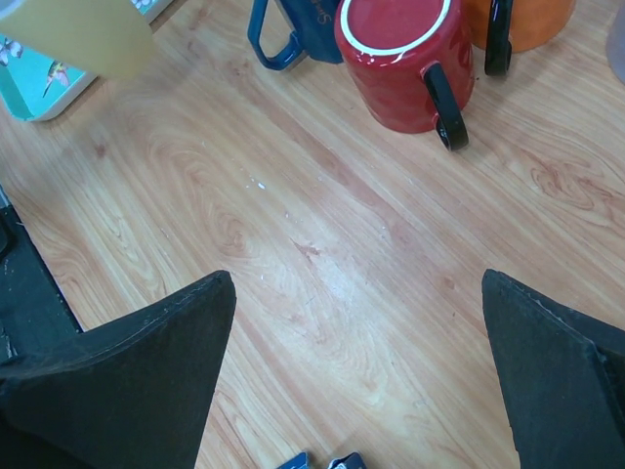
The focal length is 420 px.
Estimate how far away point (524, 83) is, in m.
0.309
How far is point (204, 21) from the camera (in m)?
0.423
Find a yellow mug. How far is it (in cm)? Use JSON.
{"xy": [91, 33], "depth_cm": 32.5}
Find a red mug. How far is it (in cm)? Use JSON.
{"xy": [404, 44], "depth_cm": 24.8}
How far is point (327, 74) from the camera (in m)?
0.363
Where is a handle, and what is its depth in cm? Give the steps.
Location: (450, 127)
Edge pixels: (429, 67), (458, 149)
Apparent span = sqrt((458 - 429)^2 + (149 - 67)^2) = 87 px
Physical span: about 5.8 cm
Depth = focal length * physical span / apparent span = 420 * 5.8 / 87 = 28.0 cm
